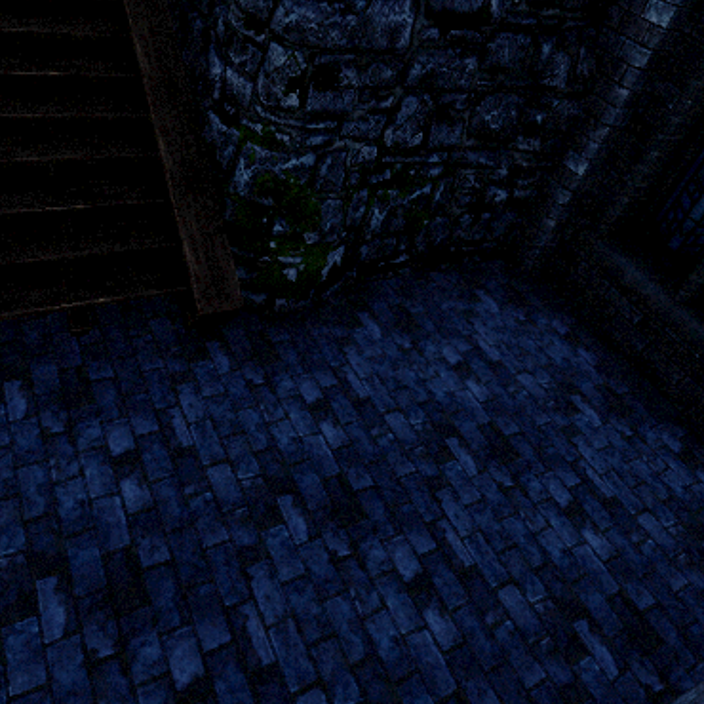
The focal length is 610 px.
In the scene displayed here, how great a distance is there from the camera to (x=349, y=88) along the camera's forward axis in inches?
179

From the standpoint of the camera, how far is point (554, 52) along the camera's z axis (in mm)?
5417

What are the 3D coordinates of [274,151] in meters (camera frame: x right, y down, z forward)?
(-0.61, -1.60, 4.63)

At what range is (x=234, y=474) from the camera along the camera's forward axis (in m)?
4.37

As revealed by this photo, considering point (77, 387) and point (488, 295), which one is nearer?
point (77, 387)

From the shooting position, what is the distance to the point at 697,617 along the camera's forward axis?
4584mm

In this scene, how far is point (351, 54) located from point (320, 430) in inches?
113

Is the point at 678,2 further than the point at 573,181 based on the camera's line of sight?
No

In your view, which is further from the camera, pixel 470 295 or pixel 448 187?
pixel 470 295

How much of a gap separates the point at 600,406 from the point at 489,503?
1771mm

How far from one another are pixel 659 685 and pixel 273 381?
329 cm

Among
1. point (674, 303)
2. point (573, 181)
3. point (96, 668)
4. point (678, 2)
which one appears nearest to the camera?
point (96, 668)

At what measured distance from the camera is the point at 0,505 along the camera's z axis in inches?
150

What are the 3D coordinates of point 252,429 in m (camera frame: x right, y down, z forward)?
(-0.76, 0.55, 4.65)

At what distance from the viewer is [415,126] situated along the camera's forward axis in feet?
17.0

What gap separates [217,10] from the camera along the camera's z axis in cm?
464

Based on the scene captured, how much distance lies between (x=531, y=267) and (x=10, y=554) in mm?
5620

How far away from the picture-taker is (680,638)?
4.44 metres

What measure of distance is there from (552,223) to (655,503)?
9.55 ft

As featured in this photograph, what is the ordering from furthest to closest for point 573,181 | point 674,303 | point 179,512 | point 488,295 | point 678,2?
point 488,295, point 573,181, point 674,303, point 678,2, point 179,512

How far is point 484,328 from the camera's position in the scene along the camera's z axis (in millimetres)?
6178

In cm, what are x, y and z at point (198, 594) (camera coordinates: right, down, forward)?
(-92, 141, 379)

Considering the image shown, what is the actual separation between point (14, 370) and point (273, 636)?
2620 mm
